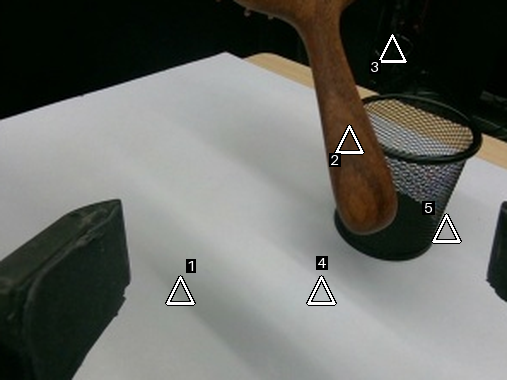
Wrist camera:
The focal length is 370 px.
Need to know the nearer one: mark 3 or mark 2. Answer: Mark 2
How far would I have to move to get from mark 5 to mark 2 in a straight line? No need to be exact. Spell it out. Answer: Nineteen centimetres
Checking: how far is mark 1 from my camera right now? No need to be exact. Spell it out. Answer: Twenty-six centimetres
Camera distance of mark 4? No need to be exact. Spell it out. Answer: Twenty-six centimetres
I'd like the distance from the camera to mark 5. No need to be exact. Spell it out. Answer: Thirty centimetres
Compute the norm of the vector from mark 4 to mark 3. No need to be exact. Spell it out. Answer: One hundred eighty-three centimetres
